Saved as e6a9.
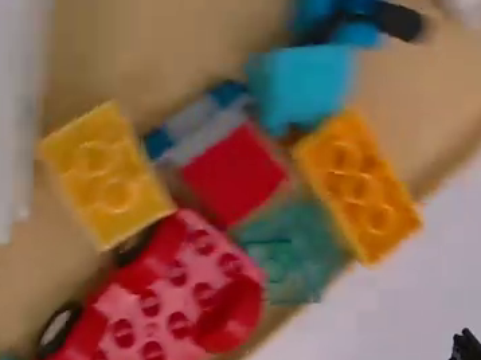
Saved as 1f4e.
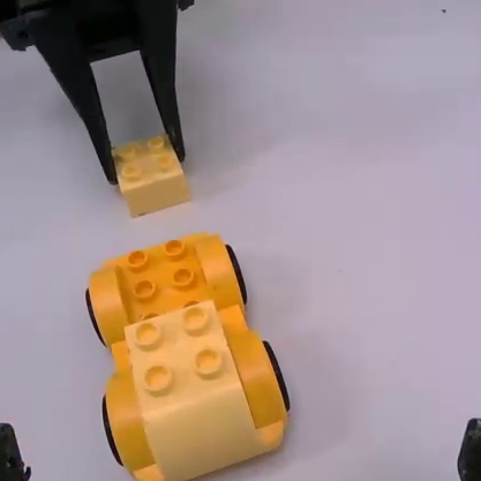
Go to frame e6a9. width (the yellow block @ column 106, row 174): 35 millimetres
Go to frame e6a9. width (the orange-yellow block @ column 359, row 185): 33 millimetres
